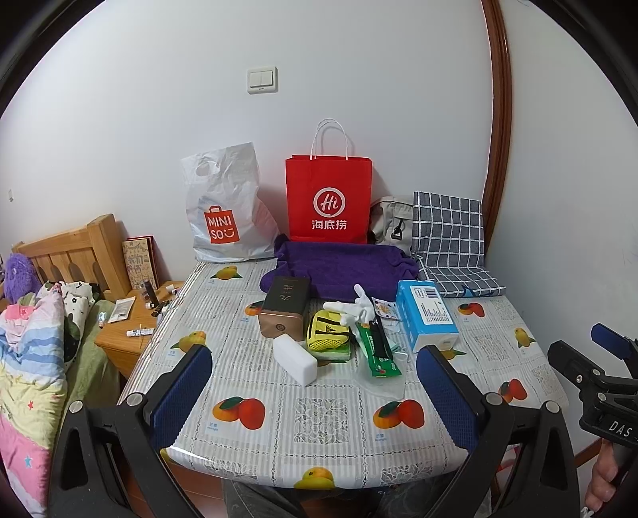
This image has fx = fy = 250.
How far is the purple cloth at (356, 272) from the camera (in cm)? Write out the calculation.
True size ≈ 34.0 cm
Opposite edges: (277, 265), (416, 278)
Size in the image = √((416 - 277)² + (278 - 265)²) = 140 px
Depth = focal length · true size / size in the image = 250 · 34.0 / 140 = 60.7 cm
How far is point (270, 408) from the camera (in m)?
0.332
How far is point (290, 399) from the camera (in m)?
0.347
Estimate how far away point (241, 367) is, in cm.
39.3
